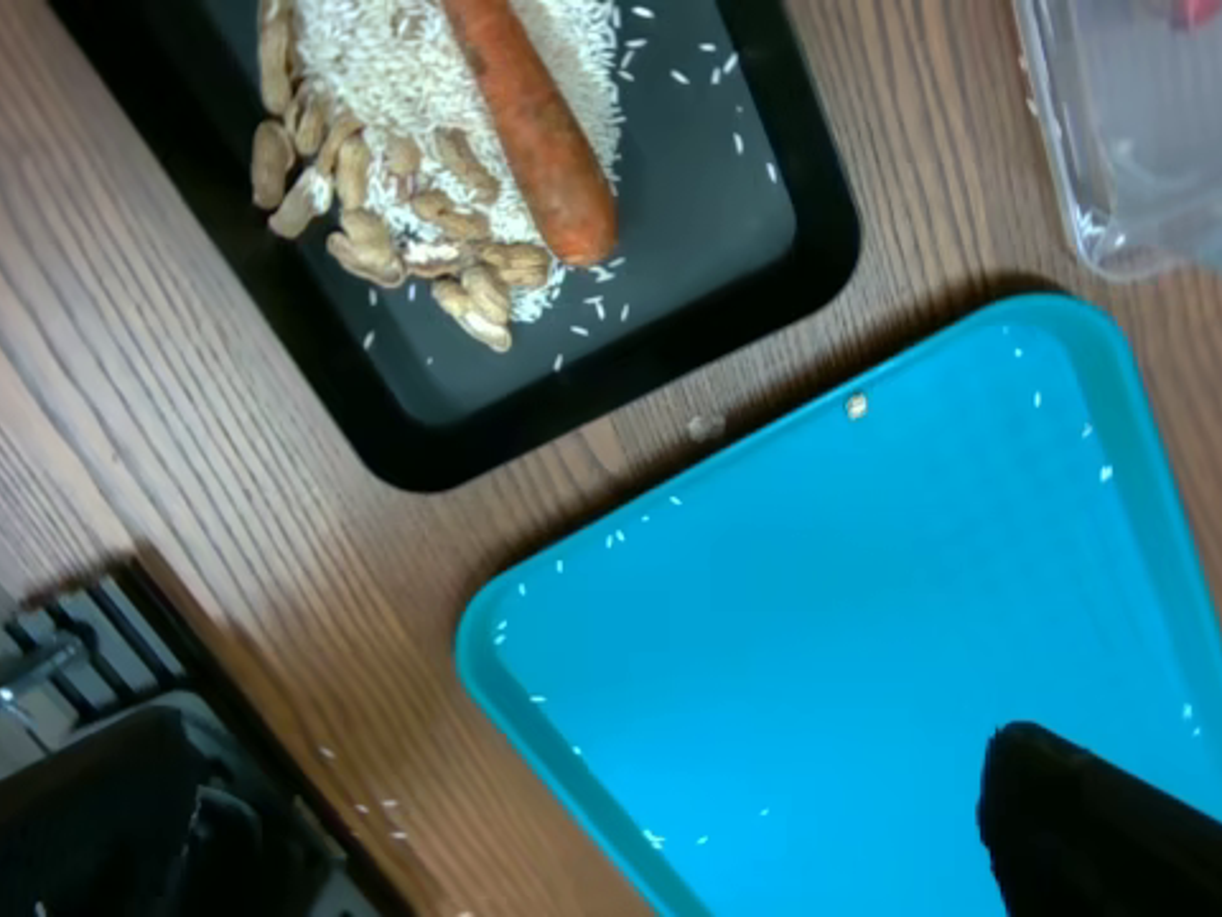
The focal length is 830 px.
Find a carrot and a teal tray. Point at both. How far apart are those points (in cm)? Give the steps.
Carrot: pixel (556, 169), depth ≈ 25.9 cm
Teal tray: pixel (907, 576), depth ≈ 36.8 cm
Gap across the image ≈ 20.8 cm
Depth gap = 36.8 - 25.9 = 10.9 cm
Straight-line distance = √(gap across the image² + depth gap²) = √(20.8² + 10.9²) = 23.5 cm
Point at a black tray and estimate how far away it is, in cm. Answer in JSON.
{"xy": [737, 238], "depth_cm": 30.1}
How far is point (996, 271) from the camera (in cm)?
31.5
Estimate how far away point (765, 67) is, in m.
0.271
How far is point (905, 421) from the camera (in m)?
0.335
